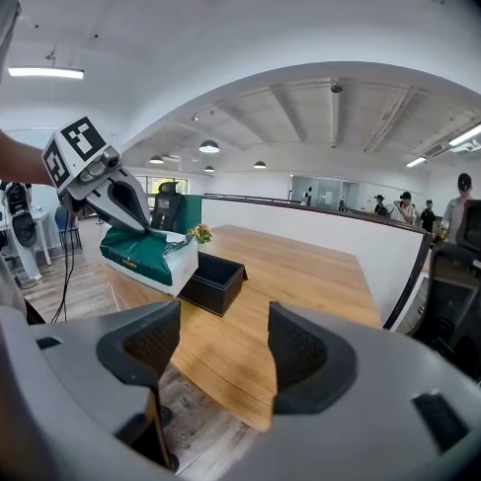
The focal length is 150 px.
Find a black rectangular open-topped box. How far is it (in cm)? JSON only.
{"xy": [213, 284], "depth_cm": 32.2}
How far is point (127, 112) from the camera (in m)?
2.585
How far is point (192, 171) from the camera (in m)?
6.463
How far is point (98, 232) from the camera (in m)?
3.210
